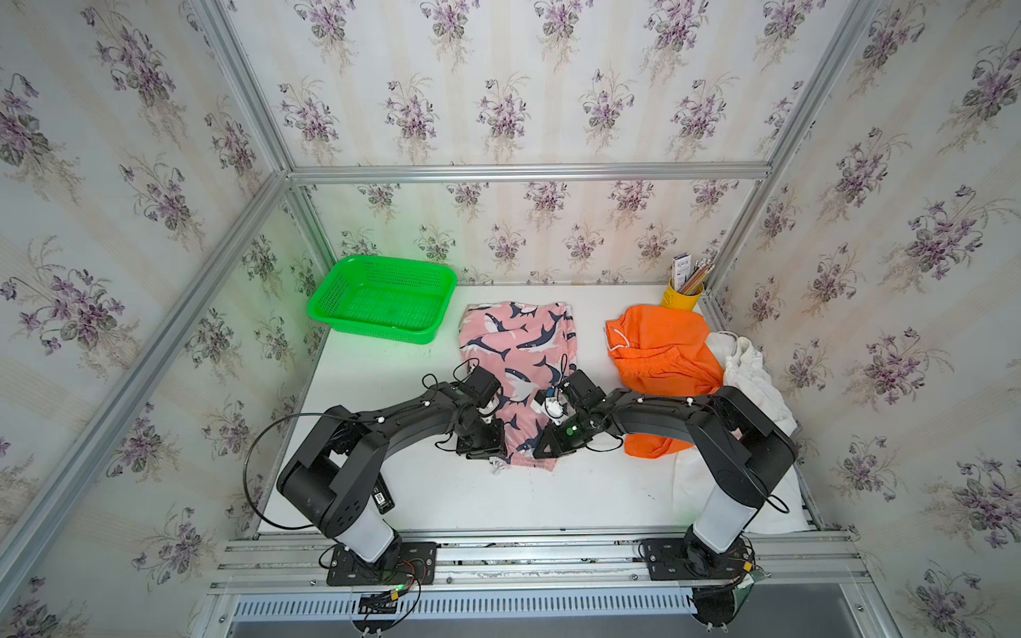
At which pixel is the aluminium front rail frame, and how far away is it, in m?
(268, 582), 0.730 m
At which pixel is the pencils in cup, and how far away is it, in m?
(688, 277), 1.090 m
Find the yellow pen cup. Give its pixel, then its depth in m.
(671, 297), 1.083 m
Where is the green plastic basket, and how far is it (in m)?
(394, 299), 1.187 m
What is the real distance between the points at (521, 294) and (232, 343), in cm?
75.4
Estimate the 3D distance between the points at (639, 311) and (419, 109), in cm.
77.7
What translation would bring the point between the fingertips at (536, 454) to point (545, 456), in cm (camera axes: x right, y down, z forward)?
1.6, -0.7, -3.6
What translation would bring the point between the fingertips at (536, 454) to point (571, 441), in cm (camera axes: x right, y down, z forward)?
6.6, -5.5, -8.1
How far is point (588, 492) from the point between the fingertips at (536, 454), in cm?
13.5
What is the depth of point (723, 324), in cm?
119.8
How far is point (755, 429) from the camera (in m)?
0.50
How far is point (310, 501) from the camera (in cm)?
44.5
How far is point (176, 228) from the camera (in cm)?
67.0
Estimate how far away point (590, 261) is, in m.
1.22
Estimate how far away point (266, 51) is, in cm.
78.0
